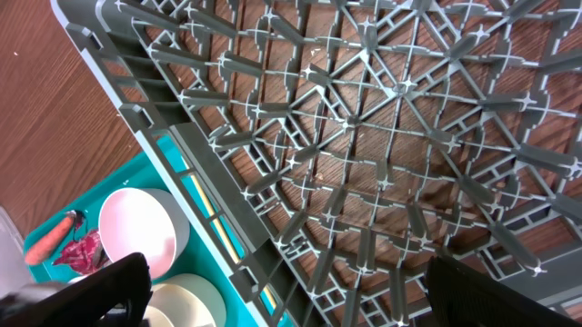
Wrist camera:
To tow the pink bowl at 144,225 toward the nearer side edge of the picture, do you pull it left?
yes
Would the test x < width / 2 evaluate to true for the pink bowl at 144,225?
yes
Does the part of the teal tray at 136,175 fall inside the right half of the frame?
no
